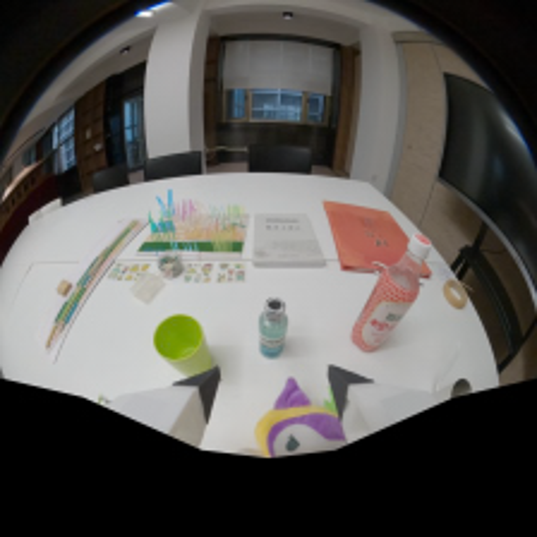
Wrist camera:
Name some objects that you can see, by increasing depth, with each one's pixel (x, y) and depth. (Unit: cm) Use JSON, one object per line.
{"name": "purple plush toy", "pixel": [293, 425], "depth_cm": 17.7}
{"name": "pink bottle", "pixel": [394, 293], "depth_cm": 23.1}
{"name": "small blue glass bottle", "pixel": [274, 315], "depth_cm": 25.2}
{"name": "green plastic cup", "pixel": [180, 341], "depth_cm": 30.1}
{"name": "small glass jar", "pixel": [171, 264], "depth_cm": 43.6}
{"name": "sticker sheet", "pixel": [121, 272], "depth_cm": 45.7}
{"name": "sticker sheet", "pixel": [231, 272], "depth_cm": 47.2}
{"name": "gray book", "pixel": [279, 238], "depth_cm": 55.1}
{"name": "orange paper folder", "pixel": [363, 236], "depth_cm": 57.9}
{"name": "black chair", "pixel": [180, 164], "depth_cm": 127.2}
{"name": "black chair", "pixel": [104, 180], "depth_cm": 136.0}
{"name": "black chair", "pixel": [262, 159], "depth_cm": 144.3}

